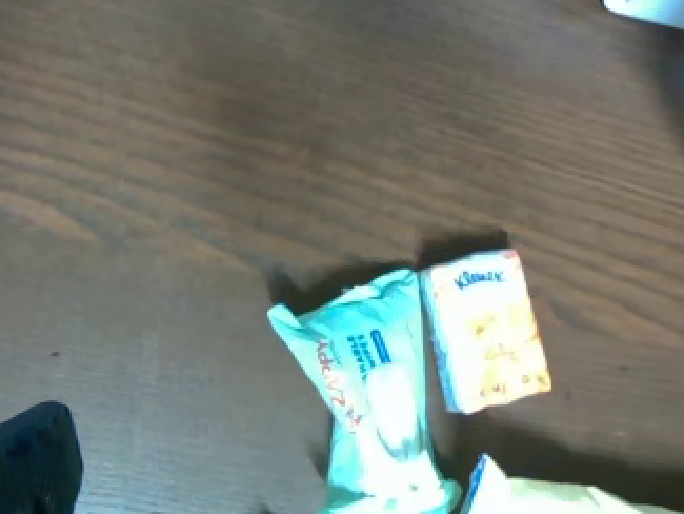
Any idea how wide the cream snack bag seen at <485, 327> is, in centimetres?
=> Roughly 5.3 cm.
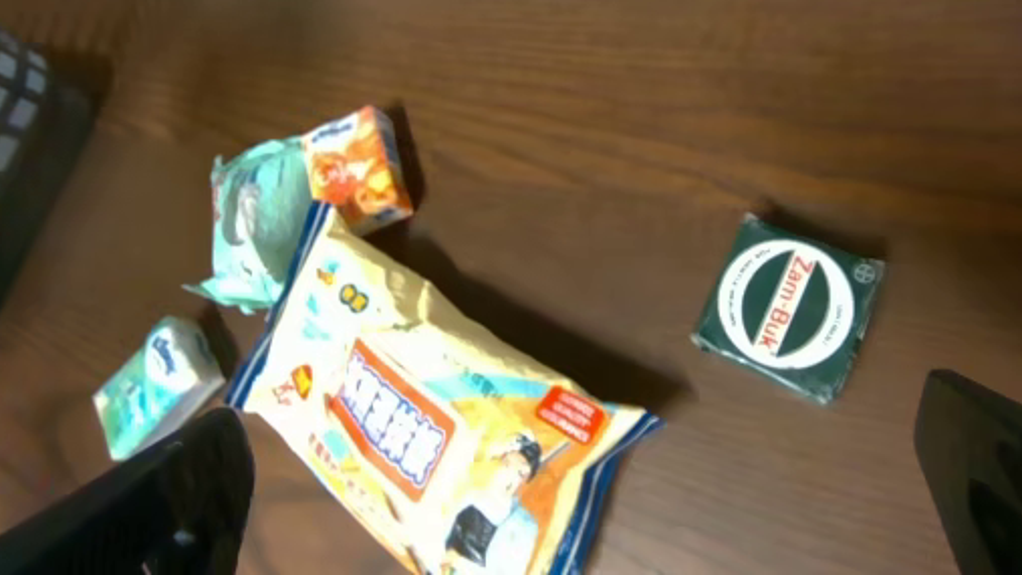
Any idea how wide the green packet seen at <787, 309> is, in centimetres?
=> Roughly 6.2 cm.
